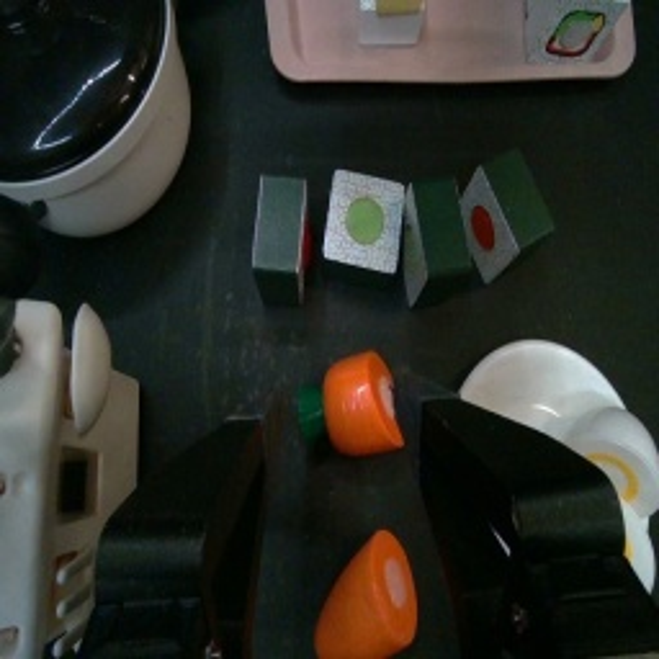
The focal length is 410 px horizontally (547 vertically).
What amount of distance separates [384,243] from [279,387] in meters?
0.088

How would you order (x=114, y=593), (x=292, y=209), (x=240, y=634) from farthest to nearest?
(x=292, y=209) > (x=240, y=634) > (x=114, y=593)

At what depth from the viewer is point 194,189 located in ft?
0.861

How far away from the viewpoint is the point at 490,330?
250 mm

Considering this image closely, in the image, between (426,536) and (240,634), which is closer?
(240,634)

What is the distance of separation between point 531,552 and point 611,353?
0.747ft

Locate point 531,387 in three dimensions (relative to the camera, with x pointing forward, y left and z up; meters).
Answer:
(0.237, -0.119, -0.024)

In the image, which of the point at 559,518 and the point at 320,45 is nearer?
the point at 559,518

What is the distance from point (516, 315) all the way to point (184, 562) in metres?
0.236

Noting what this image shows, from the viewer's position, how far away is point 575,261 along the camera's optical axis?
0.262 m

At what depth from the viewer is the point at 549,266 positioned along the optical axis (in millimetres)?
260

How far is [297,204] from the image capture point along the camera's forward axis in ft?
0.721

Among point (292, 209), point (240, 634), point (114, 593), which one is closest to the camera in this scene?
point (114, 593)

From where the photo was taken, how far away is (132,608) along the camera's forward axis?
6.8 cm

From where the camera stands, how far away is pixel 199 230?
0.842 ft

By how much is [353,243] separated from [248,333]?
0.075 m

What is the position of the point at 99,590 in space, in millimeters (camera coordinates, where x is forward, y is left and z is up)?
(68, 39, -33)

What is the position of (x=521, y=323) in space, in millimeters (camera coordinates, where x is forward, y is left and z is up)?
(252, -119, 5)

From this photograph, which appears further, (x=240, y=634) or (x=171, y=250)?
(x=171, y=250)

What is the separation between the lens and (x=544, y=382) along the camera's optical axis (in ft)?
0.779

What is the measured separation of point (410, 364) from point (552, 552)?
0.570 feet

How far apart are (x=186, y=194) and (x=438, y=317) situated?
17.2cm

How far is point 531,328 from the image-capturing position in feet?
0.826
